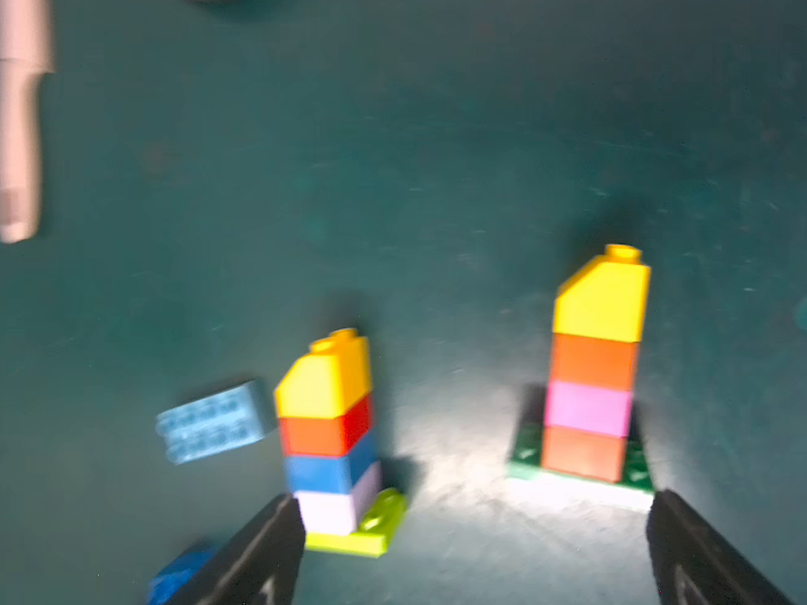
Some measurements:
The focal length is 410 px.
[request] The blue brick at (315, 472): nearer than 0.06 metres to the end effector's fingertips? Answer in JSON.
[reply] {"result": false}
[request] How much lateral travel brings the tool tip in line with the top yellow brick at (601, 301)? Report lengths in m. Answer in JSON. Count right as positive.
[reply] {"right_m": 0.052}
[request] How far in front of the end effector tip, along its axis, is the lilac brick at (589, 408)? Report lengths in m. Answer in JSON.
[reply] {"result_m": 0.069}
[request] Find the left/right offset of the lilac brick at (589, 408) relative to the tips of the gripper. Report lengths in m. Answer in JSON. Count right as positive.
[reply] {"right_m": 0.050}
